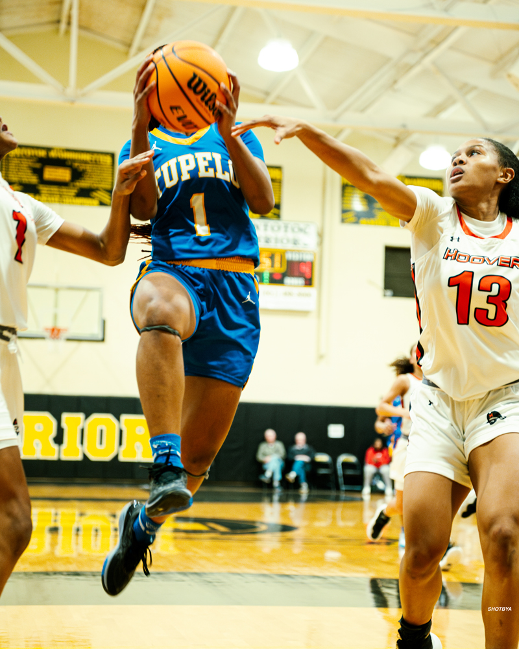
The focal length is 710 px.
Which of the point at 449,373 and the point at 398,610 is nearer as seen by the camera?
the point at 449,373

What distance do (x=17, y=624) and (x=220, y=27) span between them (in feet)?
41.4

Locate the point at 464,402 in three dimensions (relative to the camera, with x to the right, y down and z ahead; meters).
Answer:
(0.87, 0.33, 2.98)

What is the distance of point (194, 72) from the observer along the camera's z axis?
8.98 ft

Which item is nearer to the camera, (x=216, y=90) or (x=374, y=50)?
(x=216, y=90)

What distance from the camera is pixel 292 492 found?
48.2ft

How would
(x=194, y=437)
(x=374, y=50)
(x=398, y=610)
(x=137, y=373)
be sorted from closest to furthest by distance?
1. (x=137, y=373)
2. (x=194, y=437)
3. (x=398, y=610)
4. (x=374, y=50)

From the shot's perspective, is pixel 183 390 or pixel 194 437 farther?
pixel 194 437

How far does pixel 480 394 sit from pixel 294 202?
13.8 meters

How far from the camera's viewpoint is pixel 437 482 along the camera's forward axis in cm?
283

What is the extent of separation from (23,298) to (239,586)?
3.10 m

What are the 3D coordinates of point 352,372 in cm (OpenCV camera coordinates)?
(216, 112, 1638)

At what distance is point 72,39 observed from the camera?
12.0 meters

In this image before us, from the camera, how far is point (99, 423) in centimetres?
1502

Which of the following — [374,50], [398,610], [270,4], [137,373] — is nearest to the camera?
[137,373]

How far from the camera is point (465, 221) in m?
3.15

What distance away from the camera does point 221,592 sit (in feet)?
15.8

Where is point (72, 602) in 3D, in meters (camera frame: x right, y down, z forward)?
(-1.16, 1.72, 4.38)

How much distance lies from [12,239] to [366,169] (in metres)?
1.45

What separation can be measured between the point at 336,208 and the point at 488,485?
14.3m

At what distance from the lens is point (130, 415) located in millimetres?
15062

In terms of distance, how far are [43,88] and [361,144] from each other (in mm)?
7540

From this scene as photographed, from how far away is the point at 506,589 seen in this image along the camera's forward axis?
2.58m
